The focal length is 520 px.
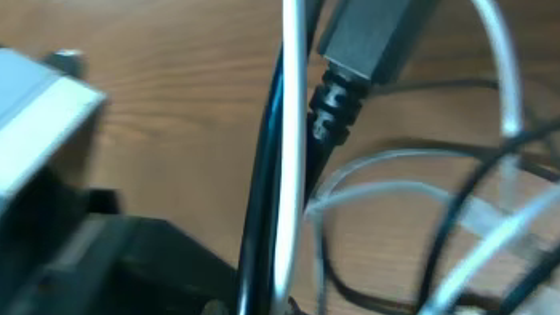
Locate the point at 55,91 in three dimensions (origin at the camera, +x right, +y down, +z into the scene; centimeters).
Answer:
(-4.0, -1.2, 8.9)

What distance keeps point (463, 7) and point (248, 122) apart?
180 millimetres

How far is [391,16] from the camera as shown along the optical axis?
0.343 ft

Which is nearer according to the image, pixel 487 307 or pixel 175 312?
pixel 175 312

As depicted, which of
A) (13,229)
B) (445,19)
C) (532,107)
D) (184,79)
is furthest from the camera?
(184,79)

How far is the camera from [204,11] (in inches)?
18.15

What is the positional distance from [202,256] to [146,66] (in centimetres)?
41.7

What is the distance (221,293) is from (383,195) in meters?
0.199

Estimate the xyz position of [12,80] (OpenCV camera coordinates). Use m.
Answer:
(-0.046, -0.013, 0.086)

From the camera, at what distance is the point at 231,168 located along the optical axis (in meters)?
0.421

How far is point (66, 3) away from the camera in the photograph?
0.688 m

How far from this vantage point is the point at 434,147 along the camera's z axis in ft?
0.976

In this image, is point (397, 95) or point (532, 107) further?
point (397, 95)

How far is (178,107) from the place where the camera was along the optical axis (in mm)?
482

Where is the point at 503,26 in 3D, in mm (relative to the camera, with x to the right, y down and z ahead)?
(113, -67, 274)

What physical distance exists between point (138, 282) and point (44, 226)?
0.042 meters

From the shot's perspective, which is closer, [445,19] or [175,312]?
[175,312]

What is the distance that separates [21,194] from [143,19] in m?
0.497

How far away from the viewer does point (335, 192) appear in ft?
1.133

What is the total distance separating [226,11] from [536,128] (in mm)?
269

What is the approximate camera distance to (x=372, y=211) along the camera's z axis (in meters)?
0.324

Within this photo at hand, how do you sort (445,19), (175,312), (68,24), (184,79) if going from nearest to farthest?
(175,312) < (445,19) < (184,79) < (68,24)

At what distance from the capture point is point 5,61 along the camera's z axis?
0.290 ft
